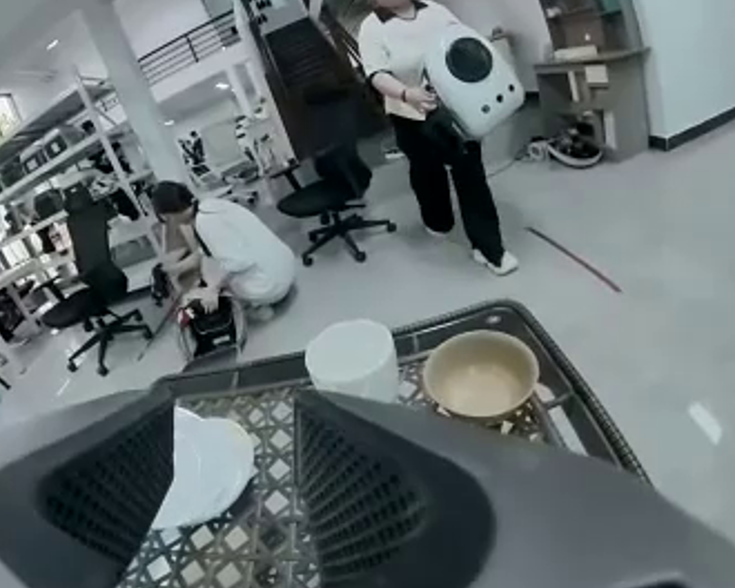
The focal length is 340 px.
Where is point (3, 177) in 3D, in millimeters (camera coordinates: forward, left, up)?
(1706, 3174, 957)

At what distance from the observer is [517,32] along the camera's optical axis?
285.9cm

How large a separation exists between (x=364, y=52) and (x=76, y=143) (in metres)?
2.378

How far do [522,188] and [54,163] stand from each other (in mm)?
3618

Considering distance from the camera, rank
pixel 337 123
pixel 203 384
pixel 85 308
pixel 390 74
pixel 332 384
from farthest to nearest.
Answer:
pixel 337 123 > pixel 85 308 > pixel 390 74 > pixel 203 384 > pixel 332 384

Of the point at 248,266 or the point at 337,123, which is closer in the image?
the point at 248,266

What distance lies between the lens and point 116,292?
1796mm

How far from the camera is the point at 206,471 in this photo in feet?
1.206

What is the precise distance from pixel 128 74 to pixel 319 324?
254.6 cm

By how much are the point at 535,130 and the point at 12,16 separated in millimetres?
4806

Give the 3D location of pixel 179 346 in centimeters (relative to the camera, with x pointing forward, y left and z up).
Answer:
(181.3, 108.8, -35.4)

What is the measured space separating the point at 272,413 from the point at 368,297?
4.589 feet

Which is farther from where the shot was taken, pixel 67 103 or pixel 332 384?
pixel 67 103

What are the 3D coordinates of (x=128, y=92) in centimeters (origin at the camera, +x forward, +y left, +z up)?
(196.3, 187.8, 166.8)

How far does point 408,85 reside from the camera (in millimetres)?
1352

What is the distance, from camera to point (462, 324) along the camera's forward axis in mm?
515

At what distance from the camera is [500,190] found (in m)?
2.483

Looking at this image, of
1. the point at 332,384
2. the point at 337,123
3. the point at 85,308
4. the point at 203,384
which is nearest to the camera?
the point at 332,384

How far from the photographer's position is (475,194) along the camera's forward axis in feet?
5.284

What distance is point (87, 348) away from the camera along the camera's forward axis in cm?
180.0

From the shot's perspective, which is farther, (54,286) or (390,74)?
(54,286)

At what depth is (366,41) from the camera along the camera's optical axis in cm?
129.0

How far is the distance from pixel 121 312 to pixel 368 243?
209.4cm
